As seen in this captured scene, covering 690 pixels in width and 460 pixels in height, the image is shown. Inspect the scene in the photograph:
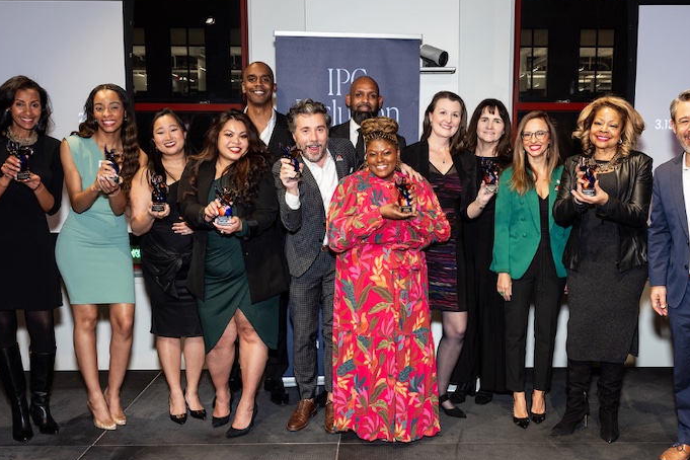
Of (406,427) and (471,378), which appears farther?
(471,378)

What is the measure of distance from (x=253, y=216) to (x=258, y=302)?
19.1 inches

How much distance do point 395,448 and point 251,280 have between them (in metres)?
1.20

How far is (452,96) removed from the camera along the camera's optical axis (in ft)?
12.4

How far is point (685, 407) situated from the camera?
332 centimetres

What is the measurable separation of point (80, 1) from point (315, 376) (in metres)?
3.18

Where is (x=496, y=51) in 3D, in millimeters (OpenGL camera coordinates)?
(1177, 1384, -5072)

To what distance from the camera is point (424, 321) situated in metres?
3.61

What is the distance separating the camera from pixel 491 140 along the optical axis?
12.8 feet

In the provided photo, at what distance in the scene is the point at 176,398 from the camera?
4.00 metres

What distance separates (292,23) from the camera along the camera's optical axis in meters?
5.07

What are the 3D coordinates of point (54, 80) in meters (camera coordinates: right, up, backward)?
(-2.10, 1.08, -4.87)

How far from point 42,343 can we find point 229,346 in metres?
1.09

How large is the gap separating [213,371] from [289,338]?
0.80 meters

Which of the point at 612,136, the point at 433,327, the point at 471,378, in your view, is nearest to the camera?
the point at 612,136

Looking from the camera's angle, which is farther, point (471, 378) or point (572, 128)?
point (572, 128)

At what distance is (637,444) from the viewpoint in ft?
11.7

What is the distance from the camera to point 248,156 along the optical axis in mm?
3673

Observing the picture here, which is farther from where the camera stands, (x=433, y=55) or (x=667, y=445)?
(x=433, y=55)

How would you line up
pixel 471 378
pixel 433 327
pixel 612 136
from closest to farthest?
pixel 612 136 < pixel 471 378 < pixel 433 327

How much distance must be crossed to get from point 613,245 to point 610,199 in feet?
0.95

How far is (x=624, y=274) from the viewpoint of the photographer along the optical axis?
3.48 m

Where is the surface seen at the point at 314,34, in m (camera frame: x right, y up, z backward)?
(-0.21, 1.35, -4.57)
